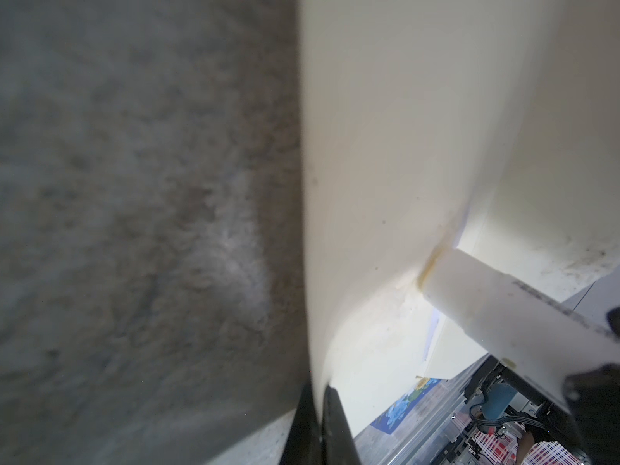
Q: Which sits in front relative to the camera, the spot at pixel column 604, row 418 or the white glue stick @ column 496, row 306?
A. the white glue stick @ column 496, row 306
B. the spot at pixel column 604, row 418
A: B.
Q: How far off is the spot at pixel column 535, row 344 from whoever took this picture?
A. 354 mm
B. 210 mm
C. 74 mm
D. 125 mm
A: C.
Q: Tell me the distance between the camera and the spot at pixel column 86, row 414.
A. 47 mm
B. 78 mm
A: A.
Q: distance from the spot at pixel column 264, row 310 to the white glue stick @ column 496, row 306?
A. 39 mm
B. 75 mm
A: B.
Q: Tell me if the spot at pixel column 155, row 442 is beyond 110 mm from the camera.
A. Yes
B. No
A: B.
